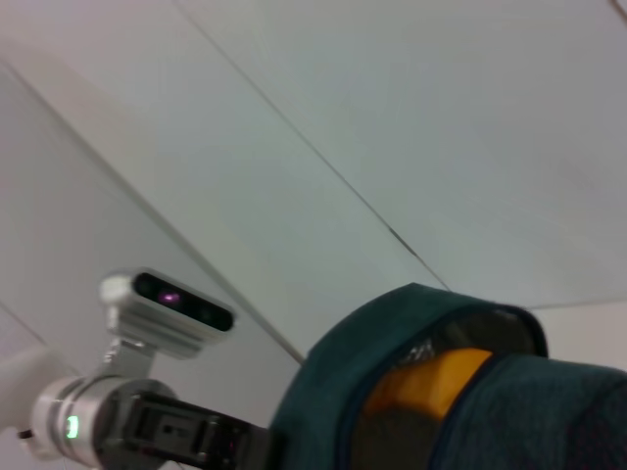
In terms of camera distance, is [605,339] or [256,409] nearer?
[605,339]

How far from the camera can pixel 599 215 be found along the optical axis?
46.0 cm

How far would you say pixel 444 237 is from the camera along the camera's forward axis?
60.2 centimetres

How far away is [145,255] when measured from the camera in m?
1.277

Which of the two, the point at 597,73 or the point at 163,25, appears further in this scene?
the point at 163,25

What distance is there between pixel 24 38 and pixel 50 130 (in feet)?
1.063

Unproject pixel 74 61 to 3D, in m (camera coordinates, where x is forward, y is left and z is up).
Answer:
(0.892, 0.365, 0.262)

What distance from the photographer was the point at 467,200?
53.5 cm

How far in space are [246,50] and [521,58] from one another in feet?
0.922

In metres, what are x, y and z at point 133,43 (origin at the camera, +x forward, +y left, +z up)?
(0.726, 0.226, 0.235)

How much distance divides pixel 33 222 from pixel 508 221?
1058 mm

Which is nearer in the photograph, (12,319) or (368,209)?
(368,209)

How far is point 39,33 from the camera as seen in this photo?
908mm

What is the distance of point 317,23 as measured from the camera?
1.595 ft

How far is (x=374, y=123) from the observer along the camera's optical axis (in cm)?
53.3

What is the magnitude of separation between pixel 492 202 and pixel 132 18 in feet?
1.489

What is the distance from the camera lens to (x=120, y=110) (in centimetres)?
91.4
